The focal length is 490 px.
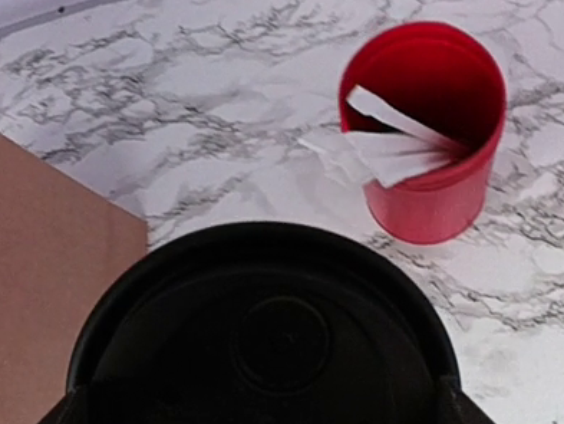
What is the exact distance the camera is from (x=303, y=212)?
1.449 ft

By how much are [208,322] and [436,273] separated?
332mm

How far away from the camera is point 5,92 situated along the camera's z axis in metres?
0.621

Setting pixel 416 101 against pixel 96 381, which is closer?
pixel 96 381

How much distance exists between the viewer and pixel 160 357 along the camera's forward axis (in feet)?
0.301

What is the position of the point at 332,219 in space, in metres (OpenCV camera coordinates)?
(0.044, 0.006, 0.432)

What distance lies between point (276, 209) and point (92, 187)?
214 millimetres

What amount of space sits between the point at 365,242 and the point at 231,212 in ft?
0.419

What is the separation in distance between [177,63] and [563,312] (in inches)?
18.41

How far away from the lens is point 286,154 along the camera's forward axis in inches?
18.30

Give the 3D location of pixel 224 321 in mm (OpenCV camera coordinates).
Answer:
(-11, 21, 93)

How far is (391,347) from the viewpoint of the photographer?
93 mm

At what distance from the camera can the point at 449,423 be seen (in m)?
0.080

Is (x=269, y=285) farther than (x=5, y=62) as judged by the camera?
No

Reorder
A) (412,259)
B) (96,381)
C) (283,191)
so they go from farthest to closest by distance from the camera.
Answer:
(283,191) → (412,259) → (96,381)

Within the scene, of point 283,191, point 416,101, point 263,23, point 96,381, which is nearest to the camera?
point 96,381

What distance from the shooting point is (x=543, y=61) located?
0.420 m

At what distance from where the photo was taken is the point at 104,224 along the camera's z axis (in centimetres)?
40.4

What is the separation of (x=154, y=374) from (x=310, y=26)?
476 millimetres

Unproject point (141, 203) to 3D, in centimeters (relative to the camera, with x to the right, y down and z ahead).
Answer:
(-14.3, -0.8, 49.1)

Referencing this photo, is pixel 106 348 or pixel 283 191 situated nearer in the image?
pixel 106 348

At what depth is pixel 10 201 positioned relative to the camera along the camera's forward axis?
0.964 ft

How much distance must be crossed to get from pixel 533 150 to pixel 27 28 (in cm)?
70.7
